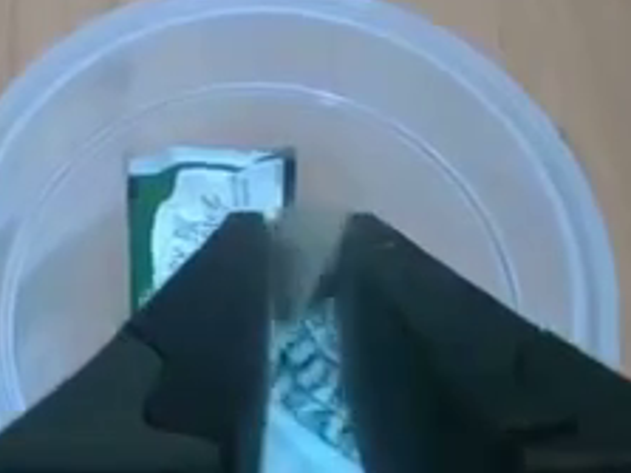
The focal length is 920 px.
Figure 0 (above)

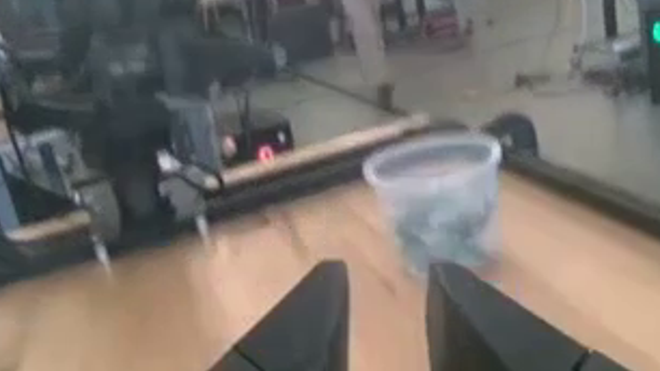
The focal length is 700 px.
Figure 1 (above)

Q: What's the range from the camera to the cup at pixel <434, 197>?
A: approximately 19.7 inches
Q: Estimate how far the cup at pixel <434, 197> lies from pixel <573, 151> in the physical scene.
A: approximately 114.9 inches
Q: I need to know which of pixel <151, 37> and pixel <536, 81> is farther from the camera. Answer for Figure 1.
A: pixel <536, 81>
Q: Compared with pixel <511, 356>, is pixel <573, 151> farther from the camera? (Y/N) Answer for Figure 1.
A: Y
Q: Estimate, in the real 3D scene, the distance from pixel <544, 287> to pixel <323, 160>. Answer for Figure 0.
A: approximately 2.4 inches
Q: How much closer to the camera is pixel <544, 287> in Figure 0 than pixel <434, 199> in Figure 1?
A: 13.6 inches
